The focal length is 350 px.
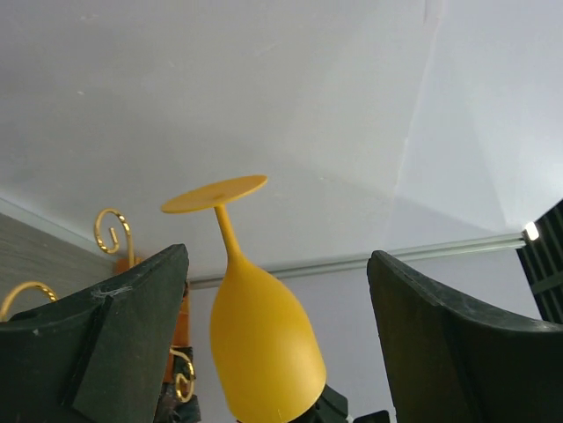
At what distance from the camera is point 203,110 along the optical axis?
38.1 centimetres

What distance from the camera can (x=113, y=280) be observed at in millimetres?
100

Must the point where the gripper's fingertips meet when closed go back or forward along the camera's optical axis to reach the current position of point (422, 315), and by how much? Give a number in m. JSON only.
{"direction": "back", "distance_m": 0.059}

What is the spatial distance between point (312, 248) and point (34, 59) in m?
0.659

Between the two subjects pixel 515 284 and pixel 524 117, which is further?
pixel 515 284

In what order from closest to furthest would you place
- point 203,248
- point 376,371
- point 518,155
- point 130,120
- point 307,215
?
point 130,120 → point 518,155 → point 307,215 → point 203,248 → point 376,371

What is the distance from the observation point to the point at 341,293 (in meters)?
0.921

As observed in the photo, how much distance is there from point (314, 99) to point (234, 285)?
0.234 meters

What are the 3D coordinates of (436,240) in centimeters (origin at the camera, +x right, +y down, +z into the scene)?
(39.2, 6.8, 86.7)

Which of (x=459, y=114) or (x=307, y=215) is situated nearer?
(x=459, y=114)

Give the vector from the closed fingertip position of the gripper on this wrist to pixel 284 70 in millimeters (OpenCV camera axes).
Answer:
(5, -158, 193)

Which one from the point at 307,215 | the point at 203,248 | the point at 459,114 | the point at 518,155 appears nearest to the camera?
the point at 459,114

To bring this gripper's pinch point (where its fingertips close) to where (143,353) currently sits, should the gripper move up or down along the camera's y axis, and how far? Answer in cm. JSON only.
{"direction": "down", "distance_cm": 2.5}

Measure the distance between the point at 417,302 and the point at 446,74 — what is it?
0.353 metres

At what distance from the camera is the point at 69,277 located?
23.16 inches

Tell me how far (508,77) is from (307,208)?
357mm

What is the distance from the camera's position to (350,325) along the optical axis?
886 millimetres

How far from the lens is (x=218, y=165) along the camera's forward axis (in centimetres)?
48.1

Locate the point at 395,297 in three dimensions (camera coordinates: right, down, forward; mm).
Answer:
(37, 27, 111)

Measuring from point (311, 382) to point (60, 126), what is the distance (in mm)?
370

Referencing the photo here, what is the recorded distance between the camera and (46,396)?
62 millimetres

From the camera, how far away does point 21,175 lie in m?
0.456

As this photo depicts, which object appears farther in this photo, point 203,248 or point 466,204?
point 203,248

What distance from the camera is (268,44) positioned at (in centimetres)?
31.2

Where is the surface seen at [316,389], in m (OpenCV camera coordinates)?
(0.026, 0.130, 0.252)

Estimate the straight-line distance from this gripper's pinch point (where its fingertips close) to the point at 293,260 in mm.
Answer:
774

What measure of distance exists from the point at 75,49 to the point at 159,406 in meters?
0.661
